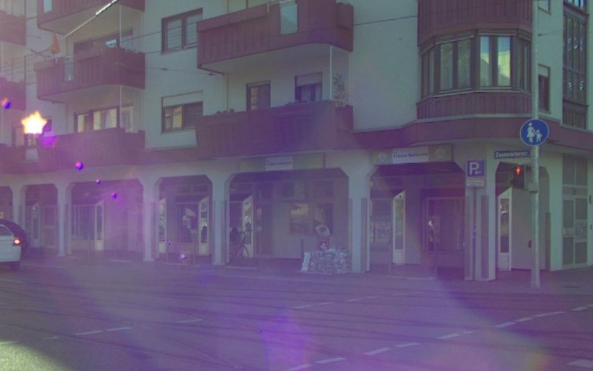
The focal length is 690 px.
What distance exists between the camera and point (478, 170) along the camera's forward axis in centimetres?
1861

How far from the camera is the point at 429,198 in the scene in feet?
76.3

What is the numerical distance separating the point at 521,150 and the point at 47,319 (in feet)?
39.1

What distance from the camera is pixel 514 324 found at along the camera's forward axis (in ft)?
35.2

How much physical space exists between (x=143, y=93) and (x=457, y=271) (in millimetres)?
12357

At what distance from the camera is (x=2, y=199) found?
1405 inches

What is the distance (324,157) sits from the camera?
20.8 m

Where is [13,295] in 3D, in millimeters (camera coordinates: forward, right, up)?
(13301, -5775, -2174)

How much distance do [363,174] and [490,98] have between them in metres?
3.95

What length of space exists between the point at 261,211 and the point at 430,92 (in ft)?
31.8

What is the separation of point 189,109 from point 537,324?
629 inches

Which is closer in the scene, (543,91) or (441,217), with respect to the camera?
(543,91)

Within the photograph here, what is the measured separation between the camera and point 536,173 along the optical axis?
22.0 metres

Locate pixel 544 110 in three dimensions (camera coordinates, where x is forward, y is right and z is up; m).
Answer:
(21.31, 6.69, 1.97)

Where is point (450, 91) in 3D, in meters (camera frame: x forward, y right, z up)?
(18.43, 3.67, 2.23)

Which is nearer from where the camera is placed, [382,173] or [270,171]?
[270,171]

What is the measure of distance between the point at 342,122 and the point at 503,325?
10.0 metres

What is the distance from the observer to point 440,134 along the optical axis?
17995 mm

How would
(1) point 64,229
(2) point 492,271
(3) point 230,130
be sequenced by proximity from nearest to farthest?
(2) point 492,271 → (3) point 230,130 → (1) point 64,229

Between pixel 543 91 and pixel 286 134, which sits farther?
pixel 543 91

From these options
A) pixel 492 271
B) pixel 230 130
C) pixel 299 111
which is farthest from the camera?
pixel 230 130

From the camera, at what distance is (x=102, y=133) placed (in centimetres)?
2394

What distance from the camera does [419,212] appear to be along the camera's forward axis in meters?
23.8
